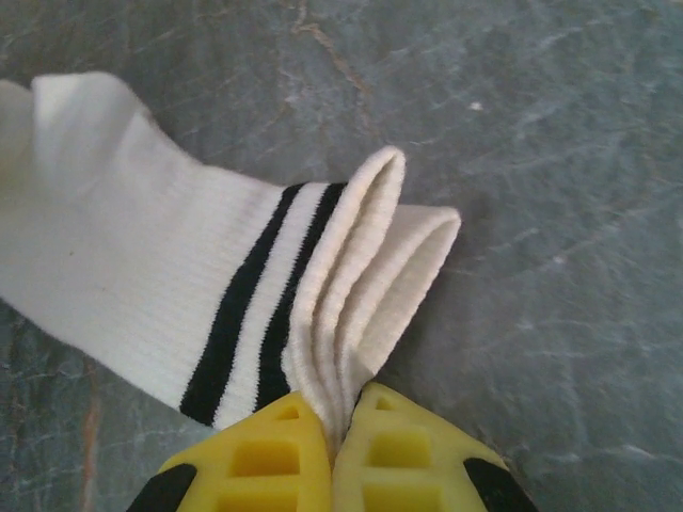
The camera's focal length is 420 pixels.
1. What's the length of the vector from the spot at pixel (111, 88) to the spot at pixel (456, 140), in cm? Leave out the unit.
13.6
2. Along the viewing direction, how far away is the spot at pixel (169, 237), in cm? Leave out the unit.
13.5
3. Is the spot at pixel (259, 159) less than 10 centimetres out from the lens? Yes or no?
No.
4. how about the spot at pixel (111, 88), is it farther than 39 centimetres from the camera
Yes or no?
No.
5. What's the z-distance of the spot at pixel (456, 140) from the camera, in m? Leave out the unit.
0.124
